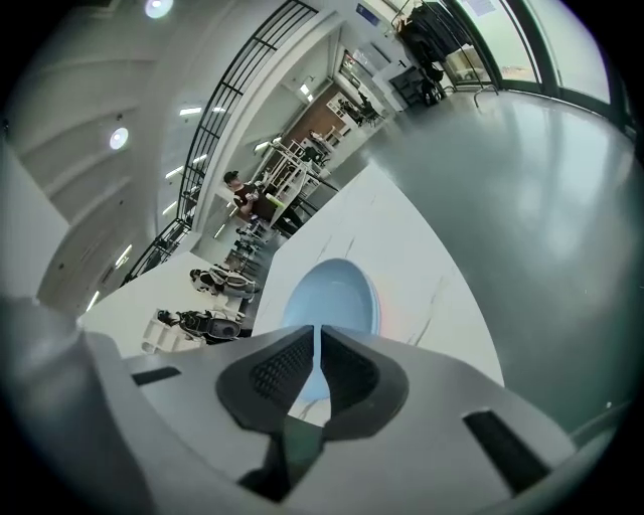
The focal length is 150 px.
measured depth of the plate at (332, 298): 31.5 cm
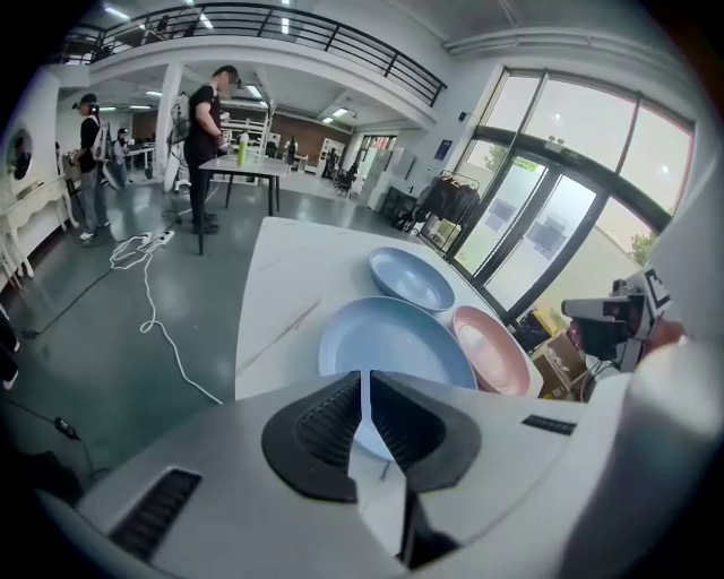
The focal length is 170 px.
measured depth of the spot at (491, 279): 248.8 cm
